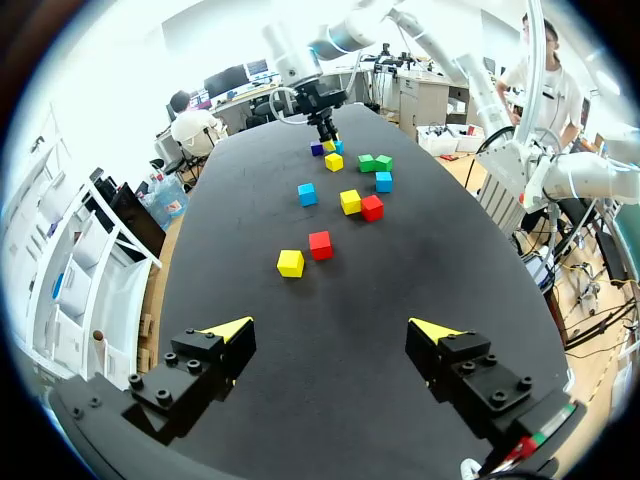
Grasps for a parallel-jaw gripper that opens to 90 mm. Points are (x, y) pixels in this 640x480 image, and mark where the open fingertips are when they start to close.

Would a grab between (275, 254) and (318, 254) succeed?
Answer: No

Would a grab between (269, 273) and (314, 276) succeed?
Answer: Yes

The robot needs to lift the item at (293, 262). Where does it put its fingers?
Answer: [[273, 267], [313, 266]]

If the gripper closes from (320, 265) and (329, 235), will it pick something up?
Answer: Yes

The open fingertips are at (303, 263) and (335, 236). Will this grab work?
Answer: No

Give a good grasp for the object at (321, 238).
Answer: [[305, 252], [337, 245]]

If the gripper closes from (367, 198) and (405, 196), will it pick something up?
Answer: No

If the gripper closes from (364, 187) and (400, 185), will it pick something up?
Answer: Yes

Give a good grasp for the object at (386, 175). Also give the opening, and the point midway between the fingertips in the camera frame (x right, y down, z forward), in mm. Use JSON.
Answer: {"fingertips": [[370, 186], [394, 185]], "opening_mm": 51, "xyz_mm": [109, -121, 411]}

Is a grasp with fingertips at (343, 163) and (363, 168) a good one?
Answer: No

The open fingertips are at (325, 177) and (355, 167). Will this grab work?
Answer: No

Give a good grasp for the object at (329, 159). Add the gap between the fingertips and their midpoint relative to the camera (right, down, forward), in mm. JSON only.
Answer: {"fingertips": [[320, 171], [350, 162]], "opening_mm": 77, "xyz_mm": [14, -186, 476]}

